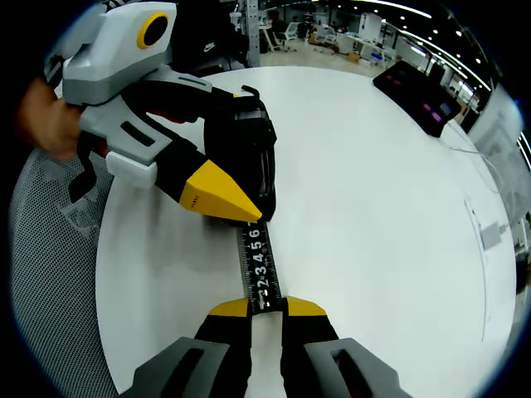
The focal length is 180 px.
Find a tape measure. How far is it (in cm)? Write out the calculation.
Pixel: (259, 271)
Edges: (242, 271), (274, 264)
Size in pixels = √((274 - 242)² + (271 - 264)²) = 33 px
Physical size ≈ 2.2 cm
Distance = focal length · physical size / size in pixels = 180 · 2.2 / 33 = 12.0 cm
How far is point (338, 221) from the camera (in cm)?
15.3
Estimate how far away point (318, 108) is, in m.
0.239
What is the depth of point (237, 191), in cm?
10.3
